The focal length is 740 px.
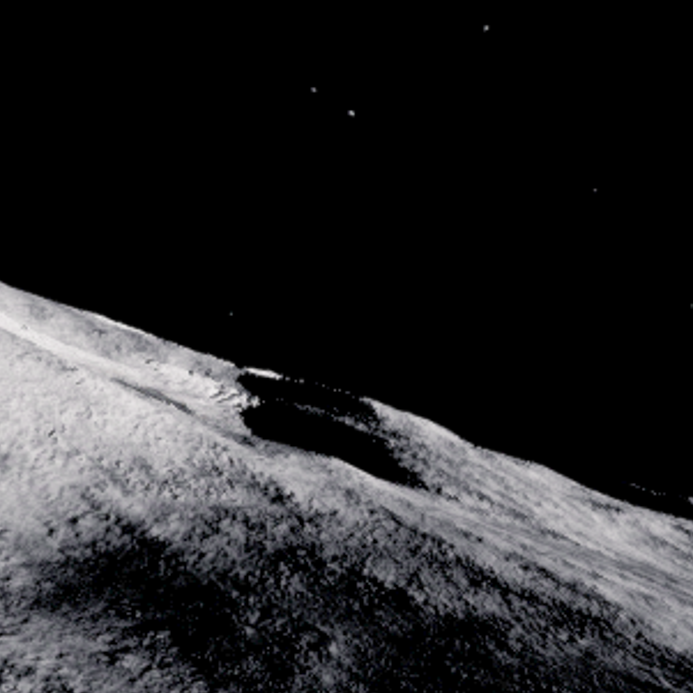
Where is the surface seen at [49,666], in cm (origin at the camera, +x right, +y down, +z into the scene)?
(-1485, 1615, 3517)

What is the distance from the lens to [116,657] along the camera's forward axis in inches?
1560

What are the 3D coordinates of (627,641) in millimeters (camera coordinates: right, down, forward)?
(27441, 28804, 65997)

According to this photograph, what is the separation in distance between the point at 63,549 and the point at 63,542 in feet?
4.38

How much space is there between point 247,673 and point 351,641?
38.7 feet

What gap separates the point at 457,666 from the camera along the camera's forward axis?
158 ft

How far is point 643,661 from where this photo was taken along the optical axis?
191ft

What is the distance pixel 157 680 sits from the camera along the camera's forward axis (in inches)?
1444

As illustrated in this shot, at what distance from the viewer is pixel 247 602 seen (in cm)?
5689

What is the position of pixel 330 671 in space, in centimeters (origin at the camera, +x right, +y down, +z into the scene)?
(-105, 2094, 4409)

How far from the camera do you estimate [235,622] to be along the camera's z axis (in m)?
51.2

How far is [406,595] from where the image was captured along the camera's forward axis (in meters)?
67.5

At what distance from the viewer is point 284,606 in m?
57.2

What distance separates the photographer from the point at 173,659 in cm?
4121
